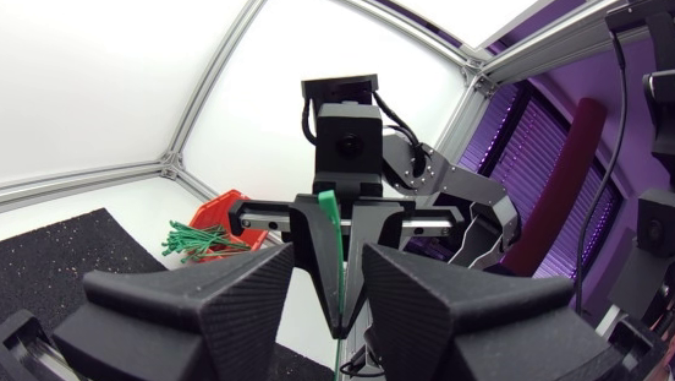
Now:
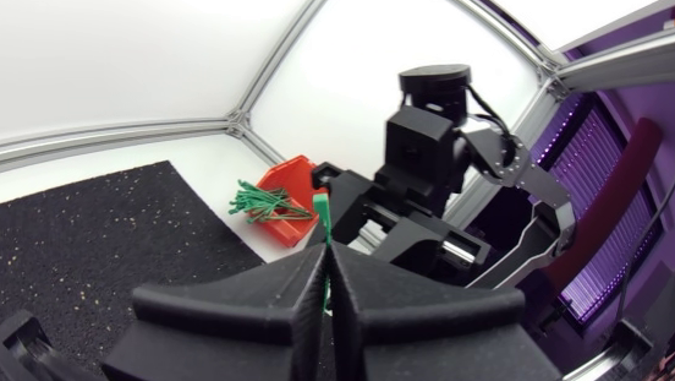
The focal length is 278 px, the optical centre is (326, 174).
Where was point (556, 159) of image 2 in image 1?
[501, 155]
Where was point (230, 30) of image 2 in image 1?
[153, 70]
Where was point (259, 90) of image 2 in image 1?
[188, 128]
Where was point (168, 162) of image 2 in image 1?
[104, 209]
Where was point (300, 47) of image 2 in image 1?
[224, 81]
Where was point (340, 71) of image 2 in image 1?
[264, 101]
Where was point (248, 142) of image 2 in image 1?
[183, 183]
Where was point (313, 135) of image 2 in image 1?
[245, 168]
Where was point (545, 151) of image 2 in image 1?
[488, 149]
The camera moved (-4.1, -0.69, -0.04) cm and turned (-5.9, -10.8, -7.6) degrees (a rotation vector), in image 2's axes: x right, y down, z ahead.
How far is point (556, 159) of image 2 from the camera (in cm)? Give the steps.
Match in image 1: (501, 155)
Lens distortion: too large to triangulate
Depth: about 186.5 cm
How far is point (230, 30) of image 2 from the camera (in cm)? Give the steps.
Match in image 1: (153, 70)
Lens distortion: too large to triangulate
Depth: about 60.2 cm
